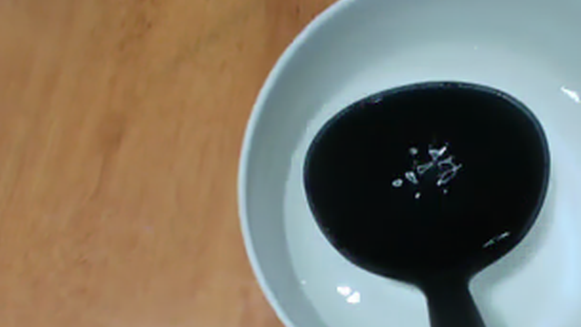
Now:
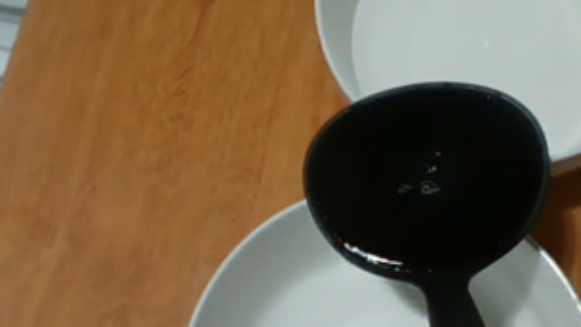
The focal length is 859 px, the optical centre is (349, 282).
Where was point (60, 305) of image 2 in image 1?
out of view
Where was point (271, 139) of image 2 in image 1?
[194, 318]
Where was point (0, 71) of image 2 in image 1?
out of view
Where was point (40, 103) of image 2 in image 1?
out of view
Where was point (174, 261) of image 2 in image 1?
out of view
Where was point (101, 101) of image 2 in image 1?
out of view
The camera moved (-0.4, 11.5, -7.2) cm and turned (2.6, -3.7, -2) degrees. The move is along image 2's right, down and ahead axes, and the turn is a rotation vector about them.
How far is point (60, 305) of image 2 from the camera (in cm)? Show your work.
In image 1: out of view, so can't triangulate
Depth: about 47.5 cm
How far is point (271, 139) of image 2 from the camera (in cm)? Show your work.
In image 1: (194, 318)
Lens distortion: small
Without the rotation = (194, 318) rotated by (-2.6, 3.7, 2) degrees = (249, 352)
Parallax in y = 352 - 139 = 213 px
Pixels from centre = 352 - 282 = 70 px
Depth = (focal length * move down - pixels from centre * move ahead) / parallax = (859 * 11.5 - 70 * (-7.2)) / 213 = (9878.5 - (-504)) / 213 = 10382.5 / 213 = 48.7 cm
